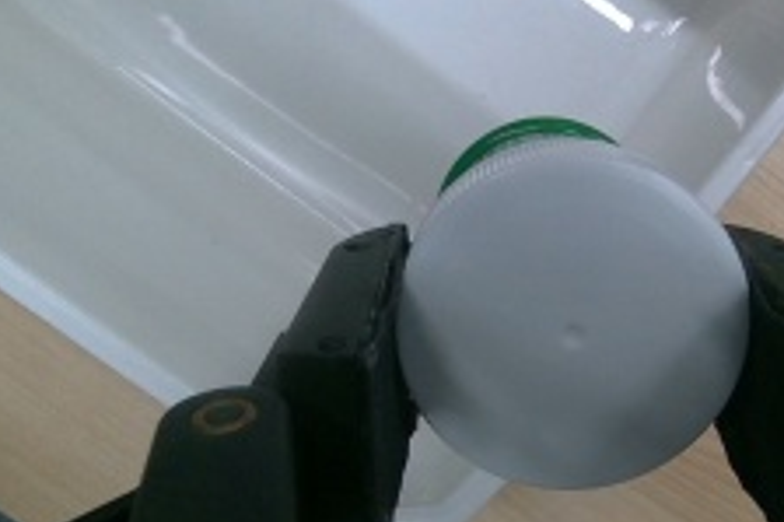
required jaw opening for the white bottle seen at (575, 282) = 0.041 m.
